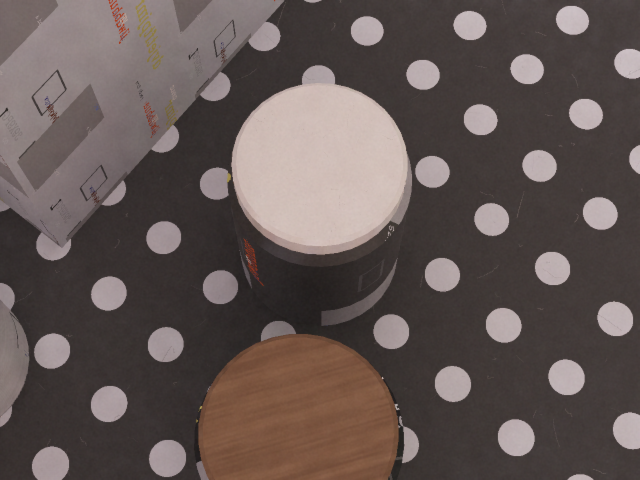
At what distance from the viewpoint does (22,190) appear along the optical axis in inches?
21.14

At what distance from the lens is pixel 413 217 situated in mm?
619

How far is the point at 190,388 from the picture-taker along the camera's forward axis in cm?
59.0

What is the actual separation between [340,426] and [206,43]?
0.770 ft

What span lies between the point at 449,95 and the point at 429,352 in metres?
0.144

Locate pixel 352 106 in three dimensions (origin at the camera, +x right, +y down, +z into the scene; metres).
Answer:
(0.014, -0.057, 0.502)

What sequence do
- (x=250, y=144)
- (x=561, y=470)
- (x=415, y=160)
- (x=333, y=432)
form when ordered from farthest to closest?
(x=415, y=160) > (x=561, y=470) > (x=250, y=144) > (x=333, y=432)

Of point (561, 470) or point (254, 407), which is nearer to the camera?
point (254, 407)

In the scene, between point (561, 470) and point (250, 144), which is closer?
point (250, 144)

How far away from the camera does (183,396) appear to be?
0.588 metres

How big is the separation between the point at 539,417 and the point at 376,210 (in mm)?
164

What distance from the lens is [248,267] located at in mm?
563

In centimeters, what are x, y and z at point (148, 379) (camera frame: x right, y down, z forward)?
(-8.6, 7.0, 59.1)

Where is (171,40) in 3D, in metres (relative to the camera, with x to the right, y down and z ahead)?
(-0.071, -0.096, 0.566)

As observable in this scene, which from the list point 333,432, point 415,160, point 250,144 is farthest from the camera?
point 415,160

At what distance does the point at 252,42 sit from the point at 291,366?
0.244 metres

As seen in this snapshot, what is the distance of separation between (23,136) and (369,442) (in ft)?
0.638

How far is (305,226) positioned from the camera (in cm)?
48.4

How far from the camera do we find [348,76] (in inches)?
25.39

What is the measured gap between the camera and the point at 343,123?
499mm

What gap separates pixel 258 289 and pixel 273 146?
0.348ft

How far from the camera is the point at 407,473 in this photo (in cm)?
57.6

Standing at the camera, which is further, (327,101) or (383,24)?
(383,24)
